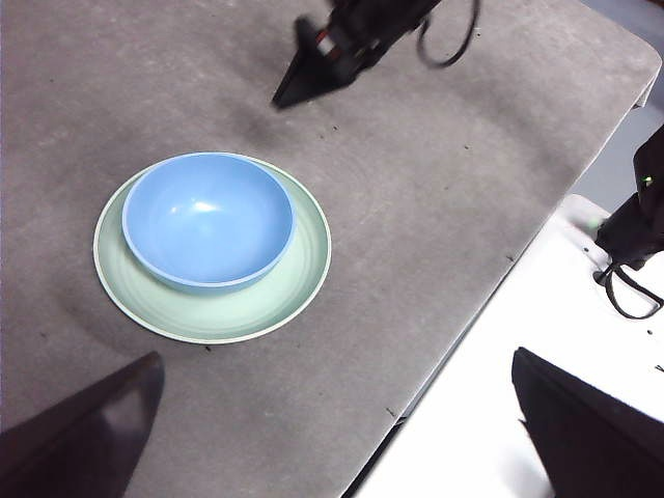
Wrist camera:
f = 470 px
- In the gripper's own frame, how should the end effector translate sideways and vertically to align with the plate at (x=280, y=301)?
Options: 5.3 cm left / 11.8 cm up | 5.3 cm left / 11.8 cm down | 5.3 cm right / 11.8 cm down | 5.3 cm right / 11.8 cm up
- 5.3 cm left / 11.8 cm down
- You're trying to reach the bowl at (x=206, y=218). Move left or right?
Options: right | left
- left
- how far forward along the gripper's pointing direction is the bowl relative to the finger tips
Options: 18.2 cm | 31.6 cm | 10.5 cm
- 31.6 cm
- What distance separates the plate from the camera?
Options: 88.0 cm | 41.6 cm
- 41.6 cm
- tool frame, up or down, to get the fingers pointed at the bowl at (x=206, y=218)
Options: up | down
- down
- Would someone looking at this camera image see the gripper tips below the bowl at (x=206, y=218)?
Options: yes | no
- yes
